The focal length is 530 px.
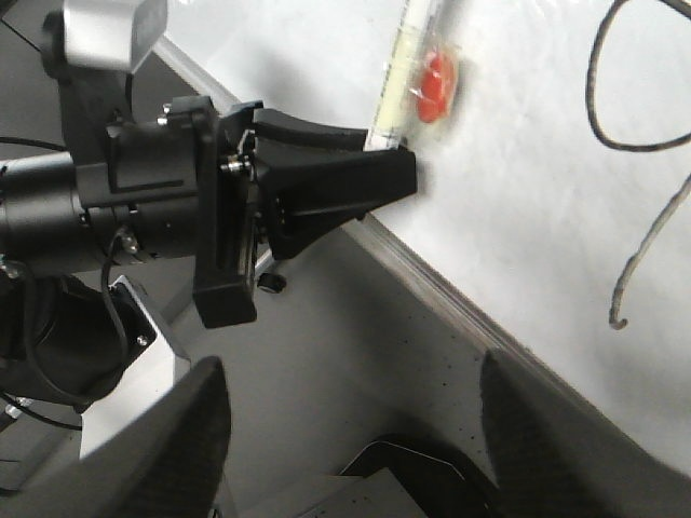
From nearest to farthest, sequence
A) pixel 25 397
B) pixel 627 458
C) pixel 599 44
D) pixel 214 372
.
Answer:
1. pixel 627 458
2. pixel 214 372
3. pixel 599 44
4. pixel 25 397

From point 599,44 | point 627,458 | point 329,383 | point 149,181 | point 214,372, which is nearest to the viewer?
point 627,458

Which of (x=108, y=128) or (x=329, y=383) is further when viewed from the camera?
(x=329, y=383)

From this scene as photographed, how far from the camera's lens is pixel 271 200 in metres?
0.23

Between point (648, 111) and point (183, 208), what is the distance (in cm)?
18.2

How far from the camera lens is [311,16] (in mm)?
300

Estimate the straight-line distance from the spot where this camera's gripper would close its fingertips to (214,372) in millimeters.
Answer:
31

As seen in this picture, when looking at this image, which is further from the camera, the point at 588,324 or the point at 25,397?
the point at 25,397

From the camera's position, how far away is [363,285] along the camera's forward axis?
1.35 m

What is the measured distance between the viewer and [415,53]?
229 millimetres

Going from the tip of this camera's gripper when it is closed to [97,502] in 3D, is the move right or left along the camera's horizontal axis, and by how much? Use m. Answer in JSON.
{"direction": "left", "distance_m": 0.031}

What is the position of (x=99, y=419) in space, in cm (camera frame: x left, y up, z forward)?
(22.0, -15.1, 46.9)

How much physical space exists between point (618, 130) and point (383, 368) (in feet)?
3.67

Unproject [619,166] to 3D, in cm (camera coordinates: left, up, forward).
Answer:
(-9.5, 2.8, 18.7)

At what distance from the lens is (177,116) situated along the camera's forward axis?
0.757 feet

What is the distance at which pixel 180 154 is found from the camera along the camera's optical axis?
0.23m

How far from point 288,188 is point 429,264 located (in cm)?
8.8

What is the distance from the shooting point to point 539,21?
0.644ft

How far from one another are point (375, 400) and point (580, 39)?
3.721ft

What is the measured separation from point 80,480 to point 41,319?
1.185ft

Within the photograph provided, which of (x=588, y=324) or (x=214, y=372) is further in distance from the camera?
(x=588, y=324)

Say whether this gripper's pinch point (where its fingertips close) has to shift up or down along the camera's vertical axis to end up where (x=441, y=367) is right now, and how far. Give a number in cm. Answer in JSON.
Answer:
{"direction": "down", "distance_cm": 24.1}

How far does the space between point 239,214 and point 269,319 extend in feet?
4.10

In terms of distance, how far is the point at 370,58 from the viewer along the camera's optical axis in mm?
270

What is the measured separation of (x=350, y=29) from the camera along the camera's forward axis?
277 mm

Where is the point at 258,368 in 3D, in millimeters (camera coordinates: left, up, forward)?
(241, -319, 1397)

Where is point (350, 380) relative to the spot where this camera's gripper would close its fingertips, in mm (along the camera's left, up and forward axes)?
(-1, -289, 1161)
